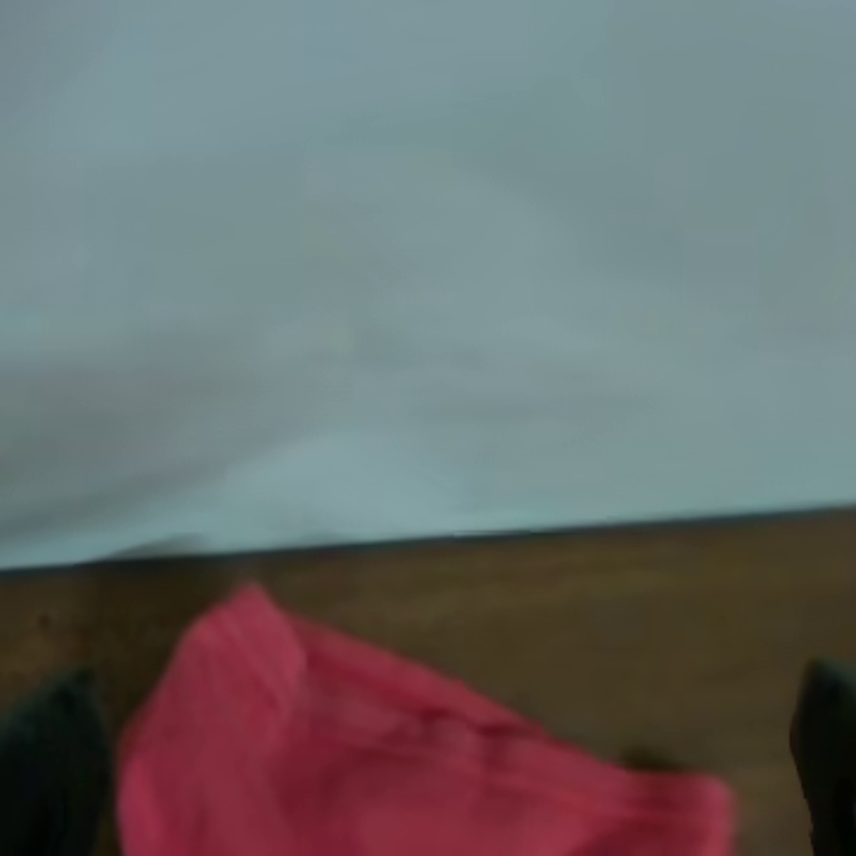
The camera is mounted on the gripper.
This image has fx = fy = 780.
(1) Up or down, going by the wrist camera, to point the end effector at the red cloth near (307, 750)?
(A) up
(B) down
Solution: (B) down
